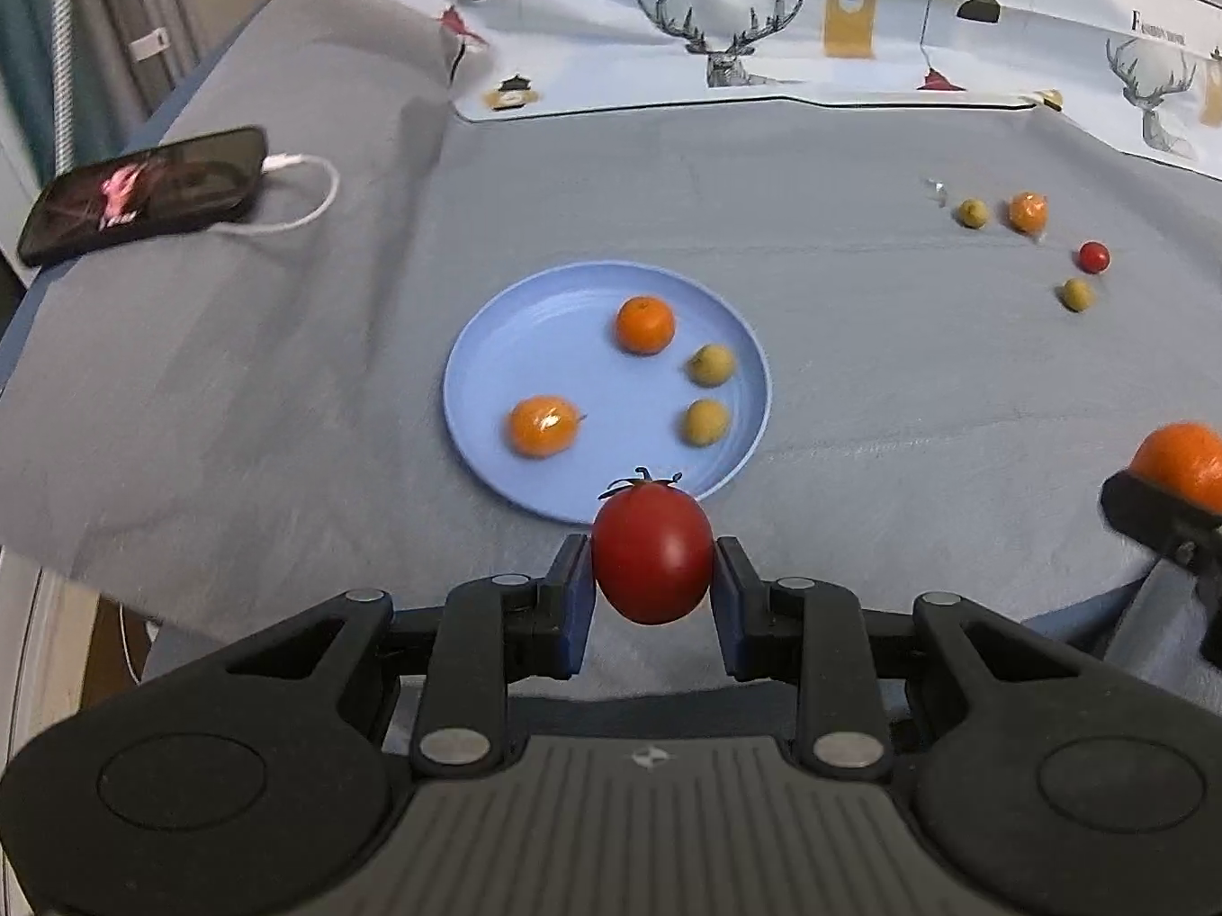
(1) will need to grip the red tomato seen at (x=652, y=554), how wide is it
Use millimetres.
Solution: 26
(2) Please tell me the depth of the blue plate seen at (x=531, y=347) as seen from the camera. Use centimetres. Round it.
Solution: 43
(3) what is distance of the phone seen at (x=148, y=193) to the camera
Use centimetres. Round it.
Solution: 28
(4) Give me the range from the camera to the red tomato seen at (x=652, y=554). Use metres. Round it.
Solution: 0.13
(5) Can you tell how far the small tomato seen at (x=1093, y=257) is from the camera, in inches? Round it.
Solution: 20
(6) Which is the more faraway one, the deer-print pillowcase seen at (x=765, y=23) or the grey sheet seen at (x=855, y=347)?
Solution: deer-print pillowcase
